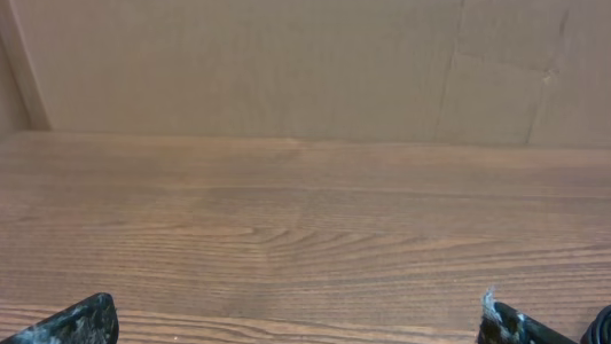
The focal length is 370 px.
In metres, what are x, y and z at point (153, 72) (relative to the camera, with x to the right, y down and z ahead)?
(-0.246, -0.160, 0.604)

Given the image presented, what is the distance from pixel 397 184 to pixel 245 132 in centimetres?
27.9

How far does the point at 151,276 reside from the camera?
0.343m

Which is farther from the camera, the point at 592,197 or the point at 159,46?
the point at 159,46

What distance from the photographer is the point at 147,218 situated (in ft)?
1.401

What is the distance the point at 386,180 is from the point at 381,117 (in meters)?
0.147

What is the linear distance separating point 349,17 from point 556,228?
381 millimetres

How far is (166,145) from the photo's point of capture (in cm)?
61.2

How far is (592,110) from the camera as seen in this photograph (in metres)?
0.579

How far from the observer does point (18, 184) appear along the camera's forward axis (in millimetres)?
502

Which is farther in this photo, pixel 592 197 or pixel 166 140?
pixel 166 140

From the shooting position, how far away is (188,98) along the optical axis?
619mm

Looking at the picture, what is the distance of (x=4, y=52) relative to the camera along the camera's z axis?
622 mm

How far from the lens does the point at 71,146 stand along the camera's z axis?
610 millimetres

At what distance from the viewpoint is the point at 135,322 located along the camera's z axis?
296mm

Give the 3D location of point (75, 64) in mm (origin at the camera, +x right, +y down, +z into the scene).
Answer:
(-377, -175, 610)

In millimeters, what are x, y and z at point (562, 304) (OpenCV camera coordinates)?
(219, 113, 311)

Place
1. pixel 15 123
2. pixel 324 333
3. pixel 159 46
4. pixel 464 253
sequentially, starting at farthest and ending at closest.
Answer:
pixel 15 123
pixel 159 46
pixel 464 253
pixel 324 333

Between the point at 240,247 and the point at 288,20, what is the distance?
0.347m

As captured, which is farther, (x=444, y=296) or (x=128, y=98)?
(x=128, y=98)

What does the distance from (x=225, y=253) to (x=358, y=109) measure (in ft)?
1.115

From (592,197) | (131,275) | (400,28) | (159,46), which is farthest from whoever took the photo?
(159,46)

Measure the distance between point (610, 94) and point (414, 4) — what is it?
1.096 ft
